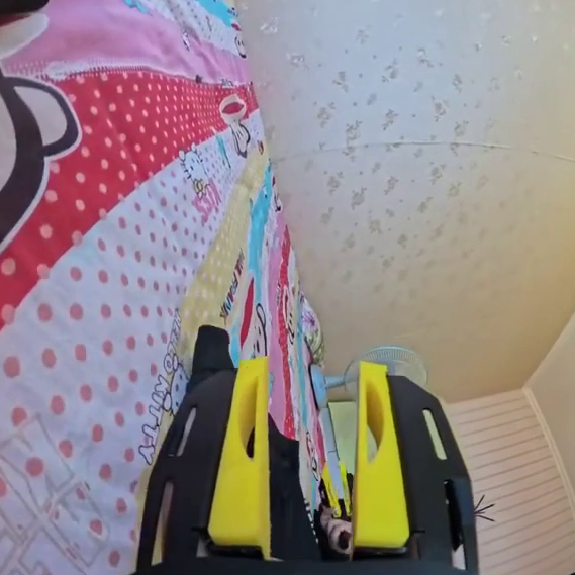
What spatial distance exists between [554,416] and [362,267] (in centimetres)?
310.8

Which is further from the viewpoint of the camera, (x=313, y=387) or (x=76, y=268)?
(x=313, y=387)

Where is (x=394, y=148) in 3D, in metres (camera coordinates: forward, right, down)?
(1.234, 0.468, -0.673)

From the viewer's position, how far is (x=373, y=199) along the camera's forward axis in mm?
1392

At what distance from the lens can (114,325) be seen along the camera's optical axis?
0.174 m

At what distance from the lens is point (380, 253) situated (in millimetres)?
1586

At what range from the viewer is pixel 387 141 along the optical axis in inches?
47.93

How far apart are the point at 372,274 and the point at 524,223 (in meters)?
1.082

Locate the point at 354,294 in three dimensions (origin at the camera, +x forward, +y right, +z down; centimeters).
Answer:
(175.5, 41.0, 3.6)

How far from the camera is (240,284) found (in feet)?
1.610

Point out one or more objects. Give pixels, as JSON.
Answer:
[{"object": "cream patterned wall", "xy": [454, 127]}, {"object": "cartoon bedspread", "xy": [29, 299]}]

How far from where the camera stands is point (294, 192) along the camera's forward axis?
135.4 centimetres

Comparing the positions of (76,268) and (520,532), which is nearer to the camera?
(76,268)

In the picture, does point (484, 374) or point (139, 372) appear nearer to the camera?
point (139, 372)

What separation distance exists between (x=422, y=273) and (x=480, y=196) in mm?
587

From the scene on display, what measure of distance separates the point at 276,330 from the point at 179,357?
2.003 feet

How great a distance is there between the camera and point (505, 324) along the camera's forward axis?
80.67 inches

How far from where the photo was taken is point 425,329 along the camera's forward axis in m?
2.010
